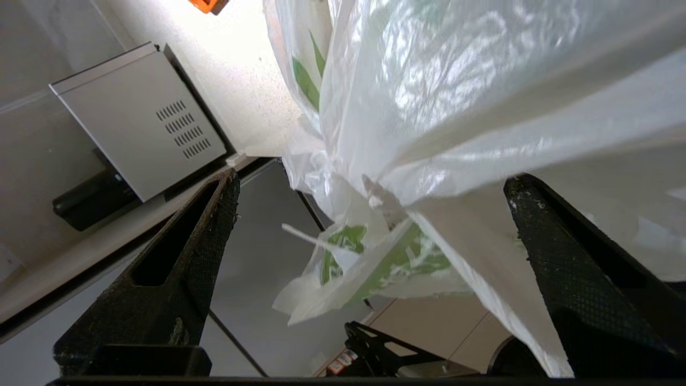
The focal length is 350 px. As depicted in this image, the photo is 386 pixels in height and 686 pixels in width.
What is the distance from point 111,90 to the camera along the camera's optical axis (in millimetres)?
817

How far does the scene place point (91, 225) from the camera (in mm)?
1023

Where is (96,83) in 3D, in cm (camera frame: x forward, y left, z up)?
(79.7, 57.5, 24.2)

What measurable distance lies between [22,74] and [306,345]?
1112mm

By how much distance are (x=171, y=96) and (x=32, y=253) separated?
2.153 ft

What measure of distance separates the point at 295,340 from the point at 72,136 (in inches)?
36.04

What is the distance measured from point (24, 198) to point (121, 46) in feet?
1.757

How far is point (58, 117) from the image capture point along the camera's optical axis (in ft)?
3.413

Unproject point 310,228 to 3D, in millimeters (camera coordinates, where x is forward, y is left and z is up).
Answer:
(971, 101, -108)

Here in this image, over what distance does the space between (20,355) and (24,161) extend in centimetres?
60.0

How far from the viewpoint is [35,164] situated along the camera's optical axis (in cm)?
101.6

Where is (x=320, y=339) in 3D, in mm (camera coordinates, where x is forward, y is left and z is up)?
(1033, 76, -446)

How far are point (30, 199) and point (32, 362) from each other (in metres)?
0.550

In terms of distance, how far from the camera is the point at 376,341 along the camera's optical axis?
587 mm

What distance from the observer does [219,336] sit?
85.5cm

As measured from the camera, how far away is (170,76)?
0.886 m

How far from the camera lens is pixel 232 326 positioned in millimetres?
873

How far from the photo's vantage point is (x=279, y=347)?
0.955 m
